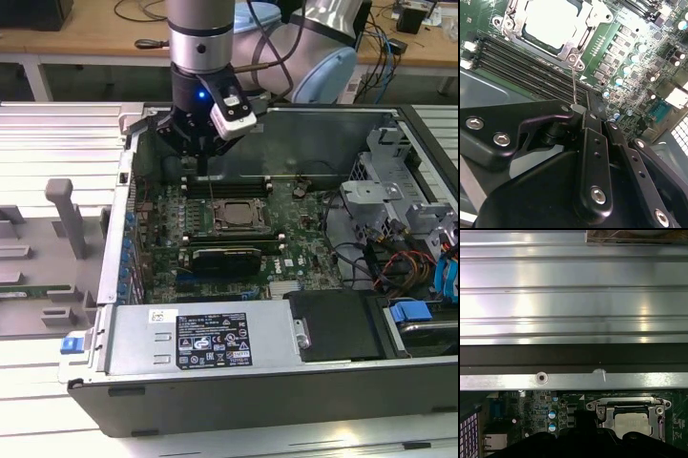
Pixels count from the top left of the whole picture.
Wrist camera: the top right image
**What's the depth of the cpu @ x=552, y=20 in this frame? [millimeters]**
Approximately 180 millimeters.

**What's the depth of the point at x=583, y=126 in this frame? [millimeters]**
Approximately 105 millimeters.

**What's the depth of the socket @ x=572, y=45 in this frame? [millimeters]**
Approximately 193 millimeters.

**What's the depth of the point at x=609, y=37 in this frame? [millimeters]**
Approximately 193 millimeters.

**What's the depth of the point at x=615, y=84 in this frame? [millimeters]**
Approximately 219 millimeters.

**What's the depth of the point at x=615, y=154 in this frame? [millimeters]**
Approximately 100 millimeters.

